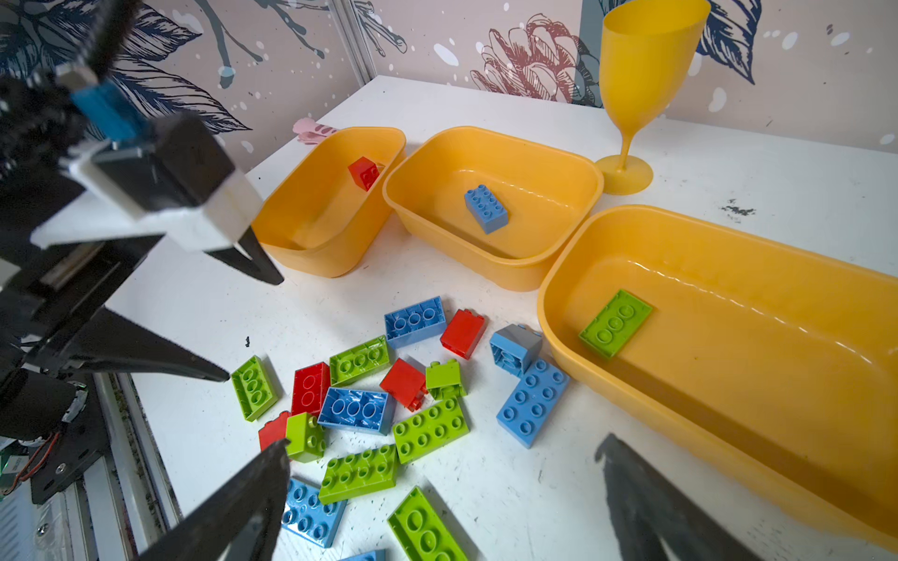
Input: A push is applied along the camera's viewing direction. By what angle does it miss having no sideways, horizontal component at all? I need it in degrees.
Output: 38
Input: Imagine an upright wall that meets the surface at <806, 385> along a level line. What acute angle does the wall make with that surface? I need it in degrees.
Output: 87
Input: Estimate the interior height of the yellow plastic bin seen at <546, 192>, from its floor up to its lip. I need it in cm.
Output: 6.2
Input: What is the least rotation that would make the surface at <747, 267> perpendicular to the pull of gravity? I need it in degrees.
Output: 84
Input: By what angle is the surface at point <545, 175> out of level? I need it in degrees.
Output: 81
